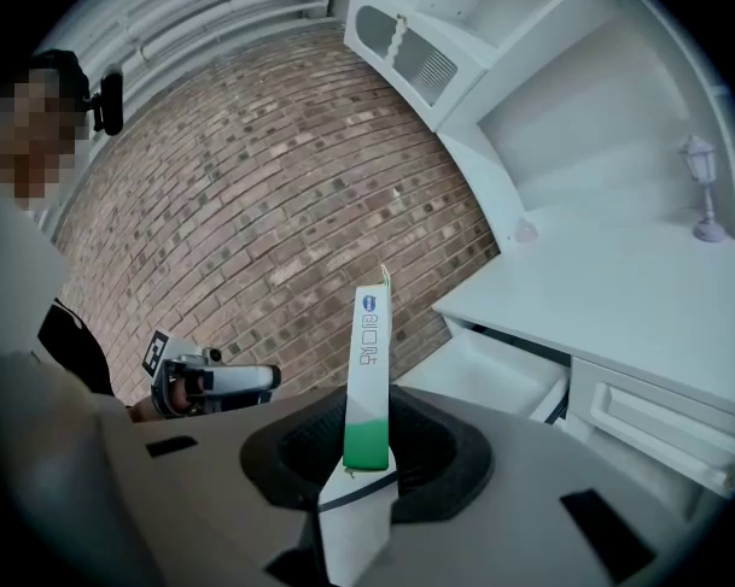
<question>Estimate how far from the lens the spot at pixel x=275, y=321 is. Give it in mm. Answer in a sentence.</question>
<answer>From the look of it, the spot at pixel x=275, y=321 is 573 mm from the camera.</answer>
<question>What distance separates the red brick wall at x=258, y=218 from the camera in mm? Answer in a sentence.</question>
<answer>The red brick wall at x=258, y=218 lies at roughly 535 mm from the camera.</answer>
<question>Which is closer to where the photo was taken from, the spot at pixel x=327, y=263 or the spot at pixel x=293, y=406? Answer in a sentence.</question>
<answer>Of the spot at pixel x=293, y=406 and the spot at pixel x=327, y=263, the one nearer the lens is the spot at pixel x=293, y=406.</answer>
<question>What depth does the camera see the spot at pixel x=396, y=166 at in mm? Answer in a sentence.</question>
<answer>The distance from the camera to the spot at pixel x=396, y=166 comes out to 612 mm.</answer>
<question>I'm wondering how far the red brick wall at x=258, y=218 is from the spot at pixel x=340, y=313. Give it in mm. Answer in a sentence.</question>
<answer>Going straight from the spot at pixel x=340, y=313 to the red brick wall at x=258, y=218 covers 428 mm.</answer>
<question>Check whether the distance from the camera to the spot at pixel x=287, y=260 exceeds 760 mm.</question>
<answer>no</answer>
